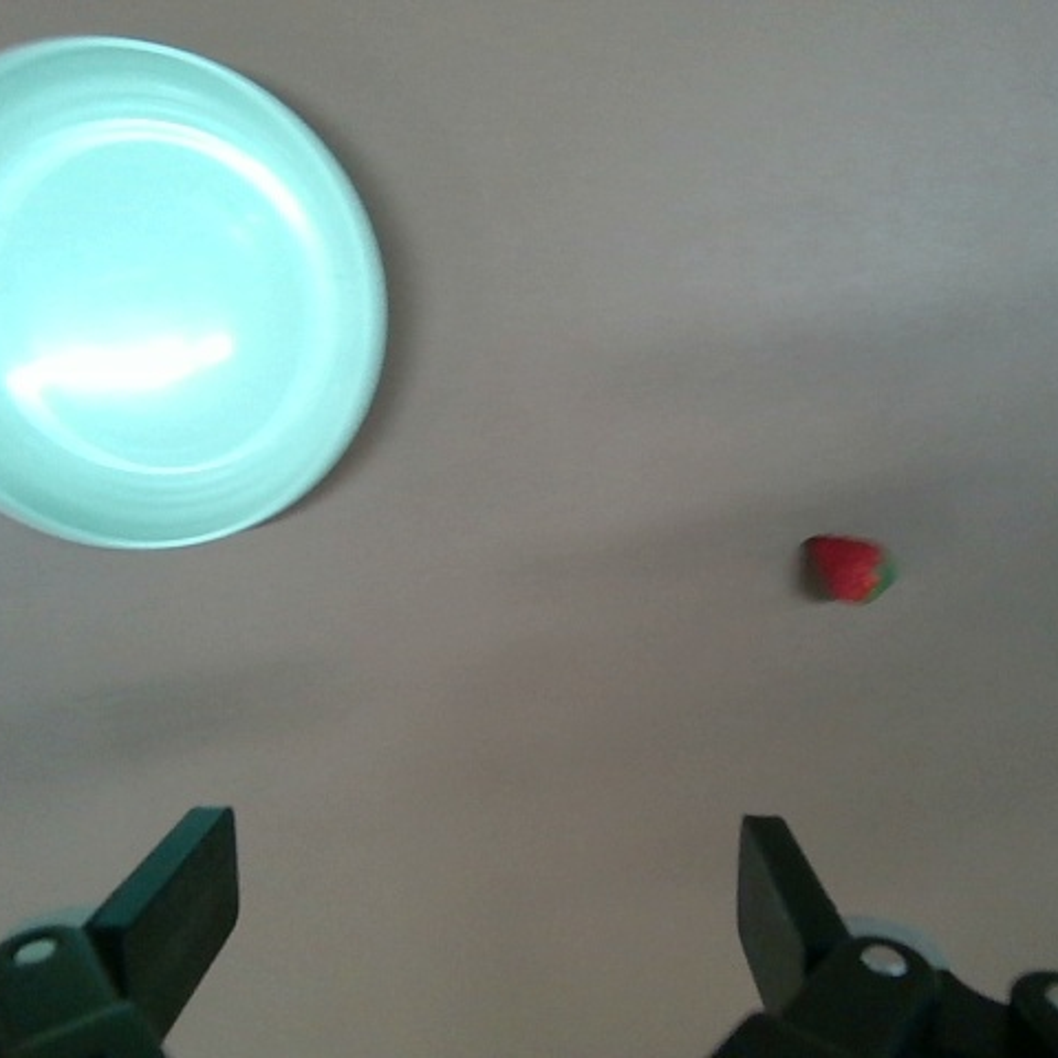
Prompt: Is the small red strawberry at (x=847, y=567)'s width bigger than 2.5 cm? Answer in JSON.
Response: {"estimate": true}

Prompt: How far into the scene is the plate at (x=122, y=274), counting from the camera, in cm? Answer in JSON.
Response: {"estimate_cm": 35.7}

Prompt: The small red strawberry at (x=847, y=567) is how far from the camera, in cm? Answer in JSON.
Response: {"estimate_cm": 39.3}

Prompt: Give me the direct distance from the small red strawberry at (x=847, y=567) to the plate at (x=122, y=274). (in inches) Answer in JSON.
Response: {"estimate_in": 13.5}

